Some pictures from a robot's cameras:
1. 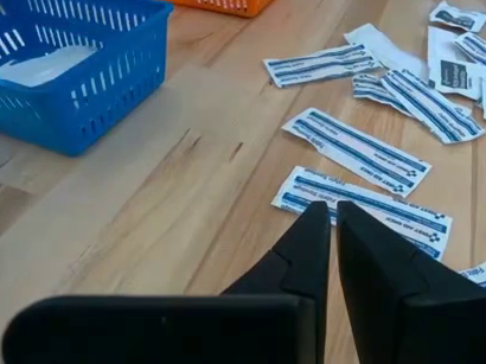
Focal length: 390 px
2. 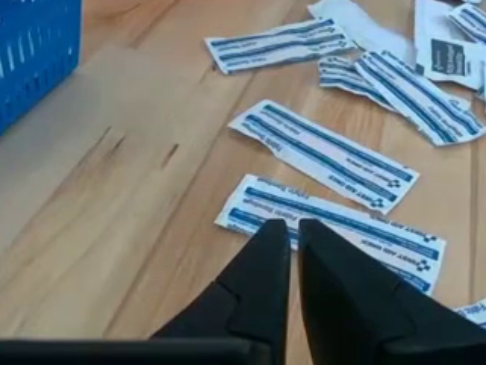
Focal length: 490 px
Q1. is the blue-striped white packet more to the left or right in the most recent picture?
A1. right

